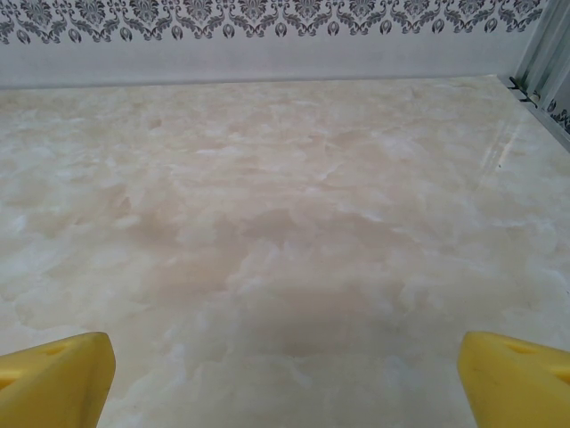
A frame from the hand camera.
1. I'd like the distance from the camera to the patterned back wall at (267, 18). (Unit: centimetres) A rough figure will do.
39 cm
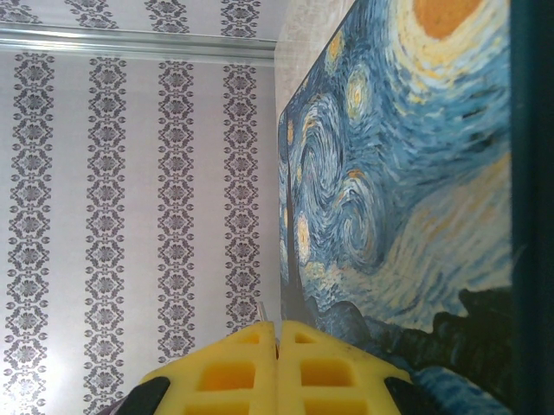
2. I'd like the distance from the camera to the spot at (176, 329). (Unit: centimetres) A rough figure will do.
67 cm
